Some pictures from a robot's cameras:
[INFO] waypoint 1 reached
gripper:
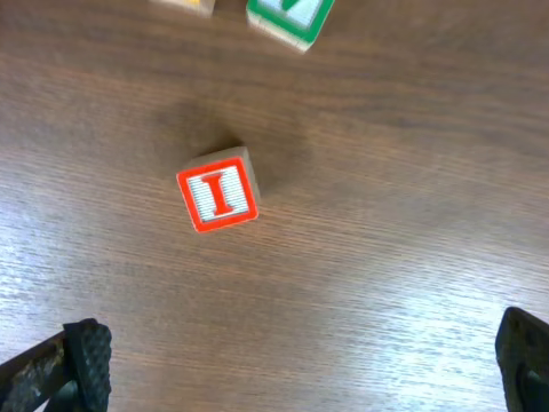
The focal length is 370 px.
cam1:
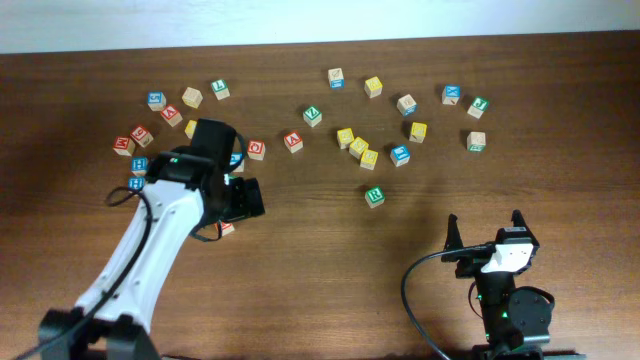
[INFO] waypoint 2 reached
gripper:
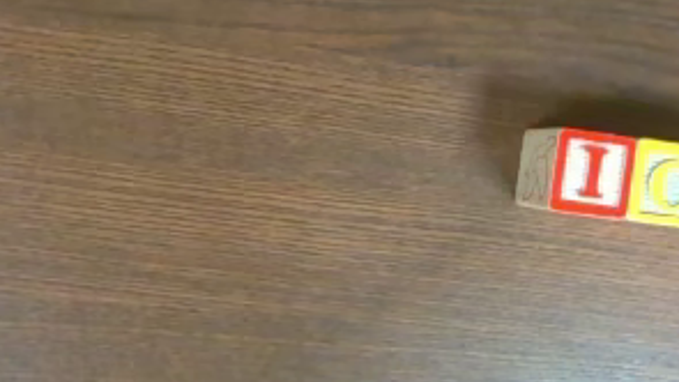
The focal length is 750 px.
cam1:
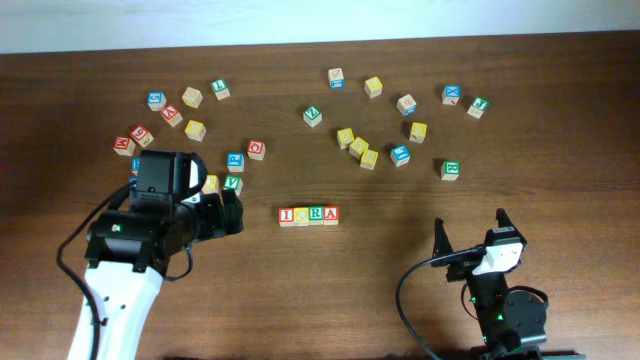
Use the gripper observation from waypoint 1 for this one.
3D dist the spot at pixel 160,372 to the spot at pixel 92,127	15.1 centimetres.
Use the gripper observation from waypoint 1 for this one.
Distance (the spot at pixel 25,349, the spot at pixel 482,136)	28.8 centimetres.
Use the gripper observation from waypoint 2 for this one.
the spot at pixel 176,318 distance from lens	27.4 centimetres.
